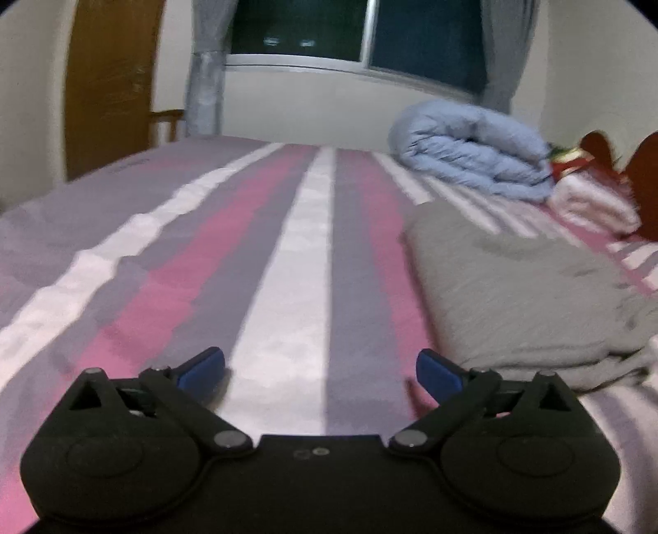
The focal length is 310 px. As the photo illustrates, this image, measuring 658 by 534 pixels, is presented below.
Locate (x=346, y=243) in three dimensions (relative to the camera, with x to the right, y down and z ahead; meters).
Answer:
(0.027, -0.041, 0.336)

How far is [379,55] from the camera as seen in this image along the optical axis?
1.403 metres

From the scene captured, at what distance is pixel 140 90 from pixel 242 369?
6.355 ft

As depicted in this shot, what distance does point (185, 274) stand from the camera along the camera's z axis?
0.800 ft

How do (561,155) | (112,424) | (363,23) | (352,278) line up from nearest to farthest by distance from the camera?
(112,424) → (352,278) → (561,155) → (363,23)

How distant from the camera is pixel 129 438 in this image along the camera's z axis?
52mm

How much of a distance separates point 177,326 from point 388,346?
13.9cm

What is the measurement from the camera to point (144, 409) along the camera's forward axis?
0.081 meters

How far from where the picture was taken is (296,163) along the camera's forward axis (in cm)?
74.1

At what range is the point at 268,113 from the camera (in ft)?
4.991

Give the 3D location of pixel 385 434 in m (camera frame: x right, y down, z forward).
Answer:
(0.030, 0.073, 0.131)

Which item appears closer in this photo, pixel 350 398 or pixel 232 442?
pixel 232 442

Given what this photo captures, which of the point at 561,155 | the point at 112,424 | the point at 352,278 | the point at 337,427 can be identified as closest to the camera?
the point at 112,424

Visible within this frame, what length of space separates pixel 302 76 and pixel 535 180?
1.307 meters

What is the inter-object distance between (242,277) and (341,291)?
0.083 metres

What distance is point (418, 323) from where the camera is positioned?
221 mm

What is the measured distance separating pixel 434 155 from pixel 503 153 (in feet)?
0.827

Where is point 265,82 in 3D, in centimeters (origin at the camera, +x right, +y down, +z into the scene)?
(-31.5, -110.6, 144.1)

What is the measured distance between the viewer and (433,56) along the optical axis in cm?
138.7

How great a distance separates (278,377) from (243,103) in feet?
5.706

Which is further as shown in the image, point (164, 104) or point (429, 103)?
point (164, 104)

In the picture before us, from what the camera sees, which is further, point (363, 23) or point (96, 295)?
point (363, 23)

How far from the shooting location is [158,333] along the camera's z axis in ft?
0.580
